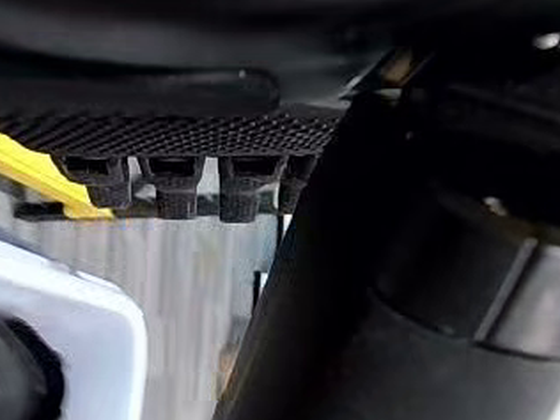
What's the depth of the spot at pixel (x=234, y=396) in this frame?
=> It's roughly 0.085 m from the lens.
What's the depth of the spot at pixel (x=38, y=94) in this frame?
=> It's roughly 0.064 m from the lens.
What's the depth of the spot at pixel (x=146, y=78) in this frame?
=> It's roughly 0.062 m from the lens.
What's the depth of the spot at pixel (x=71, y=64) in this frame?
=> It's roughly 0.059 m from the lens.
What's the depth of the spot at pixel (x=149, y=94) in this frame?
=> It's roughly 0.064 m from the lens.
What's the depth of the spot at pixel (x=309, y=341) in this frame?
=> It's roughly 0.071 m from the lens.
